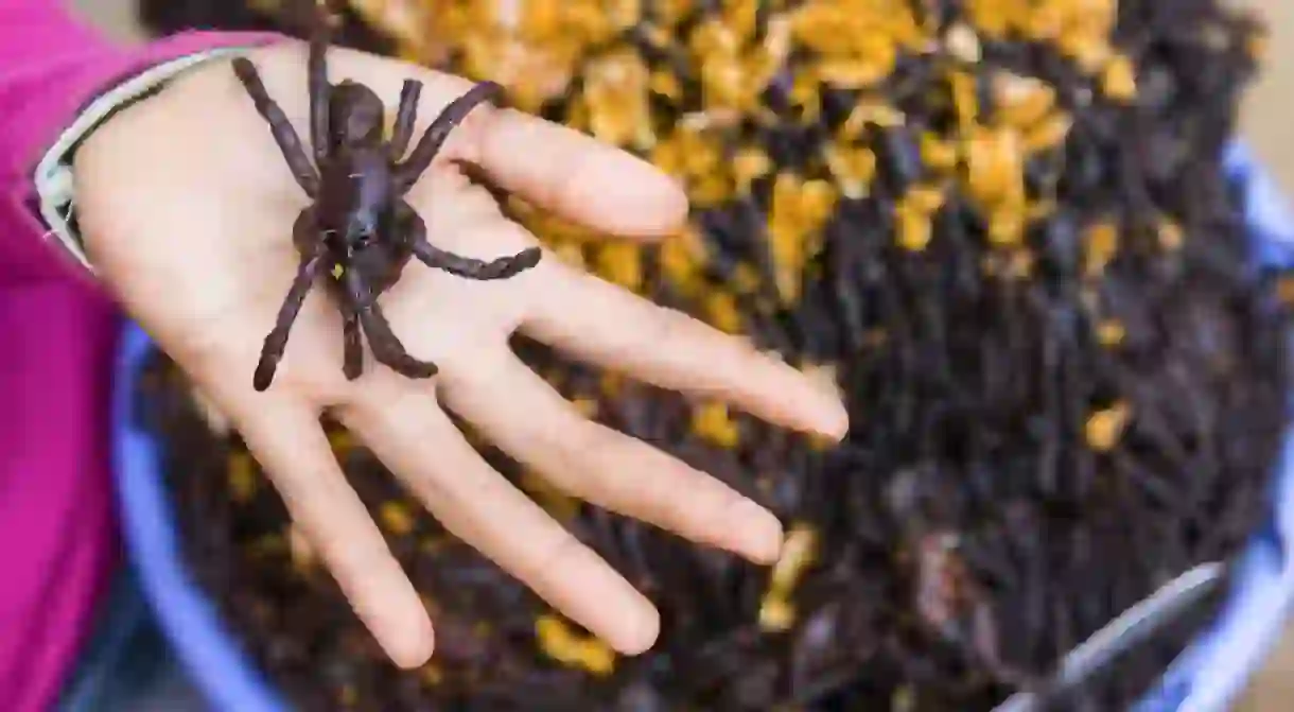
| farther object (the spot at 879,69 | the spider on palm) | the spot at 879,69 |
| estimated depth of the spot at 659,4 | 57 cm |
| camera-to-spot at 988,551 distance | 52 cm |
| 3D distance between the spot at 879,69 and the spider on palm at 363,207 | 16 cm |
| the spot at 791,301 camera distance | 54 cm |
